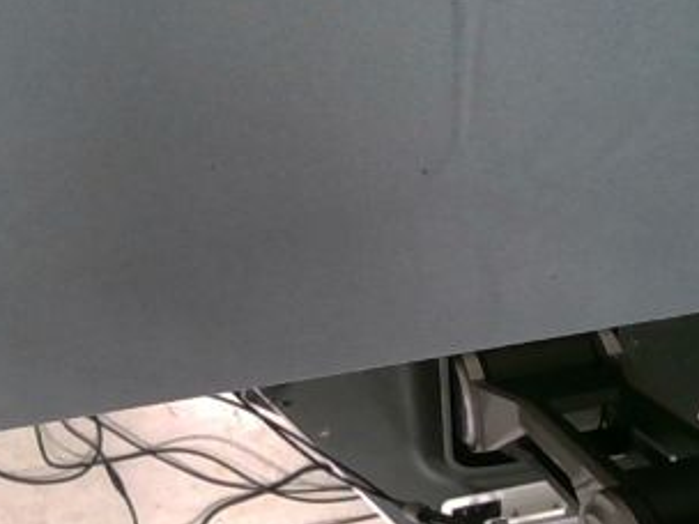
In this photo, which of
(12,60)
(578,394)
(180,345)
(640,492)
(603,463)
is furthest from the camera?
(578,394)

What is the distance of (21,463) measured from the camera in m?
1.229

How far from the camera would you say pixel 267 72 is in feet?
0.781

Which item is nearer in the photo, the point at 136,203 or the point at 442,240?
the point at 136,203

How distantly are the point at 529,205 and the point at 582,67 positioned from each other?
4.1 centimetres

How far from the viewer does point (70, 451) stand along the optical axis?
48.55 inches

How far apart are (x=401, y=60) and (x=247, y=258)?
6.9cm

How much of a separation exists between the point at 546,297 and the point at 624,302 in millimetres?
27

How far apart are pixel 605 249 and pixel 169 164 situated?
0.443 feet

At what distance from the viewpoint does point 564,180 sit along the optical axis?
27.0 centimetres

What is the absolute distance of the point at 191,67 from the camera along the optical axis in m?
0.233

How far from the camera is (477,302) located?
0.924ft

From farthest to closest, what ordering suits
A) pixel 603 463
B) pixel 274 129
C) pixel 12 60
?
pixel 603 463 → pixel 274 129 → pixel 12 60

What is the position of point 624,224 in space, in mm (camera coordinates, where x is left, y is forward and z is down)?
(-83, 280, -11)

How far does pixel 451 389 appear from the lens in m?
0.947

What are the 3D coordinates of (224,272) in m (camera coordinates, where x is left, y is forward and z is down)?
(0.037, 0.260, 0.003)

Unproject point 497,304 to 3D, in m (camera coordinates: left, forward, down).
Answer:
(-0.046, 0.283, 0.014)

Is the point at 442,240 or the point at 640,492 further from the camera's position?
the point at 640,492

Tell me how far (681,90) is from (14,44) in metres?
0.182

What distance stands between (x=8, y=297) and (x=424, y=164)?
0.124 metres

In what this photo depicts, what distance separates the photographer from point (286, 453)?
4.222 feet

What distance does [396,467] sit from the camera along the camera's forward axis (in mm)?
968
